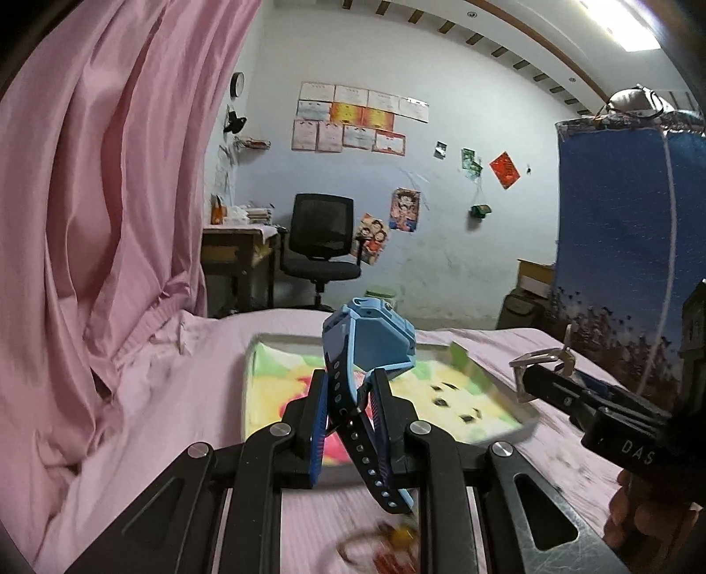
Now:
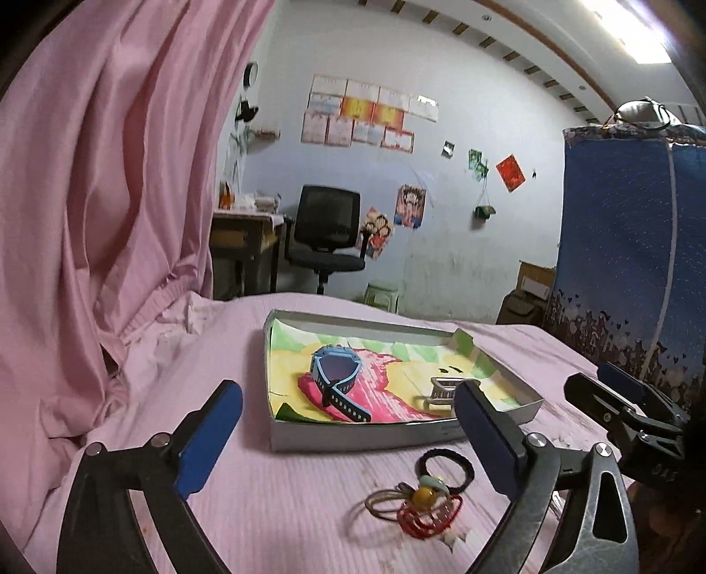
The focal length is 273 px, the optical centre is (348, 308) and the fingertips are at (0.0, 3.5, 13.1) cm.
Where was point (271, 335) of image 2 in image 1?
[255, 360]
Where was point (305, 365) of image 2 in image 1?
[290, 391]
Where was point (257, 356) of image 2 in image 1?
[237, 385]
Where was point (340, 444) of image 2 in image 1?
[316, 479]
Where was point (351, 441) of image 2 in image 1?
[328, 476]
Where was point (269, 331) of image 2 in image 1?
[252, 356]
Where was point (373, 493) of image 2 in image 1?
[349, 533]
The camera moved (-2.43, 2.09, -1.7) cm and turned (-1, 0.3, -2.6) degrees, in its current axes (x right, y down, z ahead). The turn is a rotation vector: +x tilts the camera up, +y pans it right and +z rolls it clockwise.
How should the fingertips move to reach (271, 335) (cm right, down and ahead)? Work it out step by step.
Same point in image 1: (255, 360)
Lens distortion: too large to triangulate
Depth by eye: about 36.3 cm
Right of the camera: about -10.5 cm
Down from the camera: about 3.8 cm
From the fingertips = (right, down, depth) - fingertips = (-10.5, 3.8, 36.3) - (0.0, 3.5, 13.1) = (-10.5, 0.3, 23.2) cm
Would closing now pinch that exact spot? no
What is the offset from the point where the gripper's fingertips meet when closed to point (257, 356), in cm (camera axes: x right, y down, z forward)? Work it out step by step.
Same point in image 1: (237, 385)
Lens distortion: too large to triangulate
Depth by eye: about 32.5 cm
Right of the camera: about -11.4 cm
Down from the camera: about 6.1 cm
From the fingertips = (right, down, depth) - fingertips = (-11.4, 6.1, 32.5) - (0.0, 3.5, 13.1) = (-11.4, 2.6, 19.4) cm
Would closing now pinch that exact spot? no
